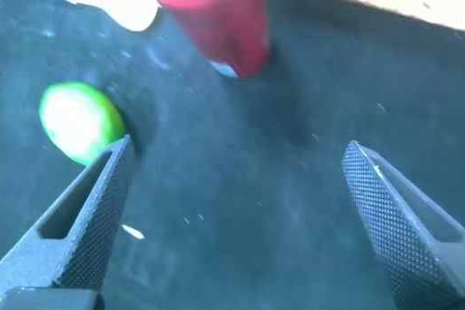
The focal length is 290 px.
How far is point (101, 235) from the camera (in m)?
0.093
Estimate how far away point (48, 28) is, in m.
0.314
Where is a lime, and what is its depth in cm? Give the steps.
Position in the image: (79, 121)
Edge pixels: (51, 139), (105, 95)
Apparent size = √((105 − 51)² + (139 − 95)²) = 70 px
Actual size ≈ 6.0 cm
Depth = focal length × actual size / apparent size = 290 × 6.0 / 70 = 24.9 cm
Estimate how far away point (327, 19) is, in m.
0.241
